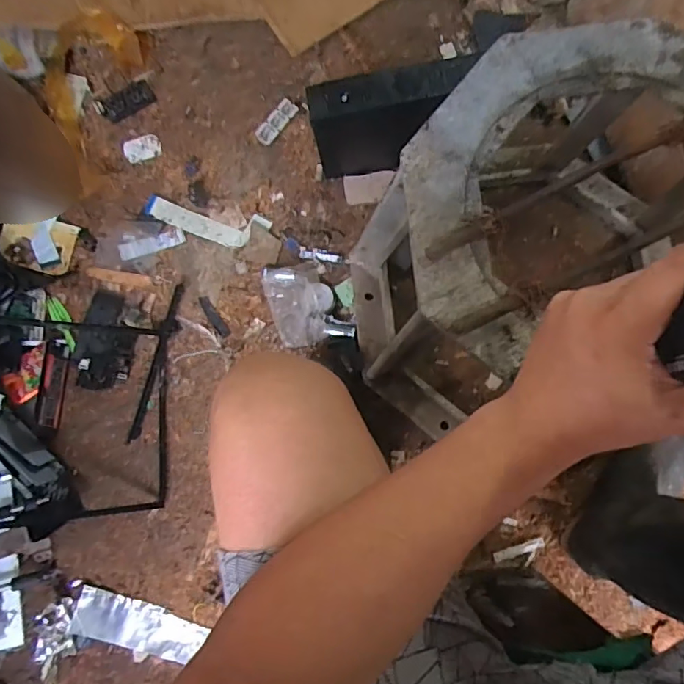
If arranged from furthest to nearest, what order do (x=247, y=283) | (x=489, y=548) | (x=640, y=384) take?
(x=247, y=283) → (x=489, y=548) → (x=640, y=384)

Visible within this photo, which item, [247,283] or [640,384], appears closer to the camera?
[640,384]

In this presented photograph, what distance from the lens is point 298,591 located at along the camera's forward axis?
27.3 centimetres

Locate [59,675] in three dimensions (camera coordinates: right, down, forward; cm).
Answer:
(-41.0, 48.3, 75.4)

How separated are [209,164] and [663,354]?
32.50 inches

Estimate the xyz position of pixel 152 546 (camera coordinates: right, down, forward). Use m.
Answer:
(-0.286, 0.309, 0.785)

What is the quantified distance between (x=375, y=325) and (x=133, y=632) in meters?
0.58

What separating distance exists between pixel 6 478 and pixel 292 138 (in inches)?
26.89

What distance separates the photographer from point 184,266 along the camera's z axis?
0.86m

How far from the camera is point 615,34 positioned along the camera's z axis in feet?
1.74

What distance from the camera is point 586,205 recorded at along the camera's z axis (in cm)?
84.0

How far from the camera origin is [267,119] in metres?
0.91

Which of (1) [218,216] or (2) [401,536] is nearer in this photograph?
(2) [401,536]

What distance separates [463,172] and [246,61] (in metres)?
0.61

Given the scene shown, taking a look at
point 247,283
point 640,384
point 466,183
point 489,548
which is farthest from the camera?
point 247,283

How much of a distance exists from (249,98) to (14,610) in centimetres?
85.6

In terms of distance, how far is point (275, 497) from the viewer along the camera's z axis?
32.4 cm

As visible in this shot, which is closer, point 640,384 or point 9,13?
point 640,384

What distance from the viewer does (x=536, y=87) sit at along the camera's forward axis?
0.52m

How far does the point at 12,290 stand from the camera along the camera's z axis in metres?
0.80

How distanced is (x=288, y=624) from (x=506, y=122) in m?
0.48

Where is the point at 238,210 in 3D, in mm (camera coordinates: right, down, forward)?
(-178, -226, 892)

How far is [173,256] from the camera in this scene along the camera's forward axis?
0.86 metres
